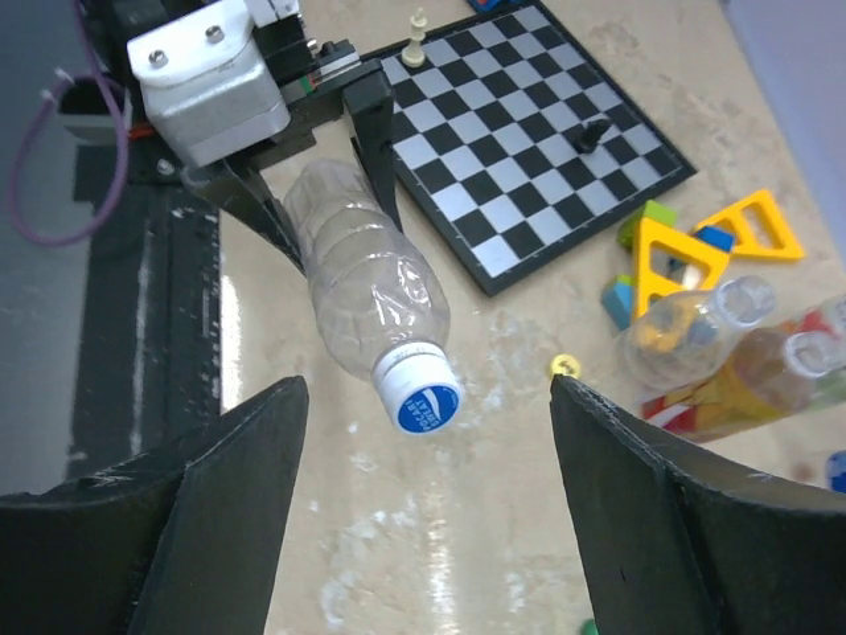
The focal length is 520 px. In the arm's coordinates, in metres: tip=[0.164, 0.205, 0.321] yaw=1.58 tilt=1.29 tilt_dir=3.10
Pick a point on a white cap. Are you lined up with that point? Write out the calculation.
White cap: at (421, 393)
Going straight down, the gripper lands at: (405, 425)
Error right in the image ≈ 0.004 m
Error up in the image ≈ 0.010 m
Image right, in the arm's axes = (cos(yaw), sin(yaw)) = (cos(1.58), sin(1.58)) = (-0.009, 1.000)
Image up, in the arm's axes = (-sin(yaw), cos(yaw)) = (-1.000, -0.009)
Move = error right × image right + error up × image up = 0.004 × (-0.009, 1.000) + 0.010 × (-1.000, -0.009) = (-0.010, 0.004) m
Target = tip + move = (0.164, 0.205) + (-0.010, 0.004) = (0.154, 0.209) m
Length of the move = √((-0.010)² + 0.004²) = 0.011 m
Lined up (within 0.02 m)? 0.011 < 0.02, so yes
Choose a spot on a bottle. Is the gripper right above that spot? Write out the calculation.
Bottle: at (377, 294)
Going straight down, the gripper lands at: (405, 425)
Error right in the image ≈ -0.013 m
Error up in the image ≈ 0.054 m
Image right, in the arm's axes = (cos(yaw), sin(yaw)) = (cos(1.58), sin(1.58)) = (-0.009, 1.000)
Image up, in the arm's axes = (-sin(yaw), cos(yaw)) = (-1.000, -0.009)
Move = error right × image right + error up × image up = -0.013 × (-0.009, 1.000) + 0.054 × (-1.000, -0.009) = (-0.054, -0.013) m
Target = tip + move = (0.164, 0.205) + (-0.054, -0.013) = (0.110, 0.192) m
Length of the move = √((-0.054)² + (-0.013)²) = 0.056 m
Lined up (within 0.02 m)? 0.056 ≥ 0.02, so no
